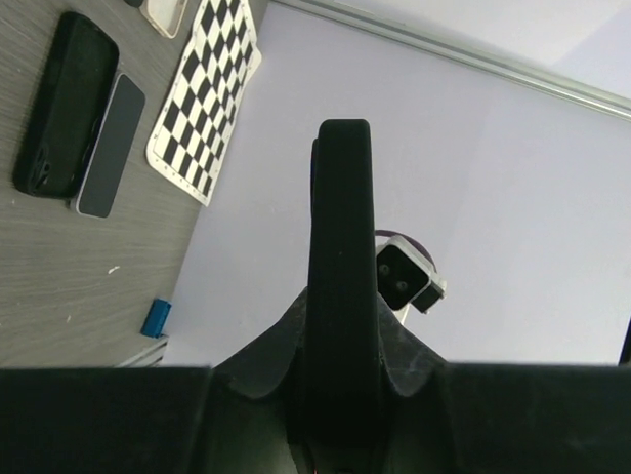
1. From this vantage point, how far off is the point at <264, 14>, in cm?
Estimated at 89.8 centimetres.
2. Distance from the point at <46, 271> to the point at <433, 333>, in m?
Somewhere around 0.698 metres.
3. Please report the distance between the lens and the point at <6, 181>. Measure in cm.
35.4 centimetres, roughly.
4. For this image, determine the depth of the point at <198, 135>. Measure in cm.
It's about 72.9 centimetres away.
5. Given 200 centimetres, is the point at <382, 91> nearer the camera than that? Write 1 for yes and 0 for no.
1
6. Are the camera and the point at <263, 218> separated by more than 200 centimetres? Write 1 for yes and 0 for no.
0
